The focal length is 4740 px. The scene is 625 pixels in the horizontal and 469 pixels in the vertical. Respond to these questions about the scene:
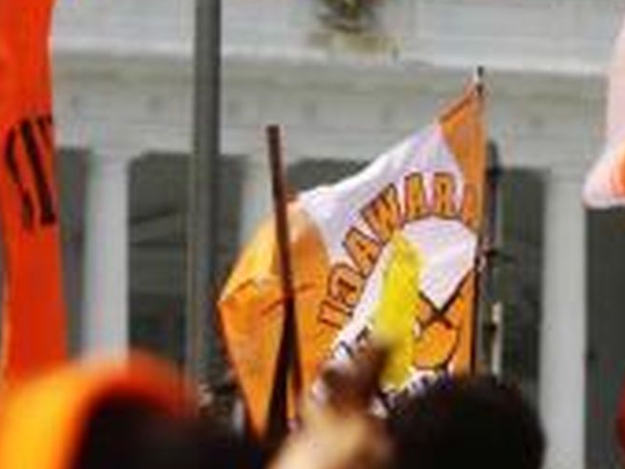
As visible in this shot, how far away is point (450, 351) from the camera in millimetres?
16992

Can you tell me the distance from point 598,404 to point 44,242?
6507 cm

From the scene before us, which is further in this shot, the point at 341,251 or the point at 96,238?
the point at 96,238

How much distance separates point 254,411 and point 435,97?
181ft

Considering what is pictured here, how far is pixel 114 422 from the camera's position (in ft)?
10.5

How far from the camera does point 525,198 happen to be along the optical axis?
245 feet

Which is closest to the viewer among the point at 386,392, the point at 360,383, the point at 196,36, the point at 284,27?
the point at 360,383

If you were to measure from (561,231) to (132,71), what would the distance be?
7.37 meters

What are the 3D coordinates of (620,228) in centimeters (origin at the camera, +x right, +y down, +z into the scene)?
(489, -9, 7506)

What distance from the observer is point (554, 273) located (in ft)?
235

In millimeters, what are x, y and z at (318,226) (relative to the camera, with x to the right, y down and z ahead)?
(21, -32, 17721)

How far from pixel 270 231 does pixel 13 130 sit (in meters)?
8.43

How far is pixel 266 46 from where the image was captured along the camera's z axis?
6904 centimetres

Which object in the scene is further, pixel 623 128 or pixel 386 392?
pixel 386 392

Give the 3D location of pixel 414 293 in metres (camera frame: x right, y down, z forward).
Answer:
(0.37, 0.21, 17.03)

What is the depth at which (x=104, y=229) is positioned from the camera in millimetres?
69240

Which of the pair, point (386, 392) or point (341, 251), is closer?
point (386, 392)

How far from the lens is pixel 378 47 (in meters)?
69.7

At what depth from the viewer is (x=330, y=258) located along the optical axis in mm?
17454

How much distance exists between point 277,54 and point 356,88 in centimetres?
145

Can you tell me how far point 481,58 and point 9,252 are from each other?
60.4 m

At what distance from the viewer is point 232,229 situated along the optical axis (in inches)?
2786

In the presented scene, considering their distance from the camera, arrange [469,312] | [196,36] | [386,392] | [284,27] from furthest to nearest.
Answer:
[284,27] → [196,36] → [469,312] → [386,392]
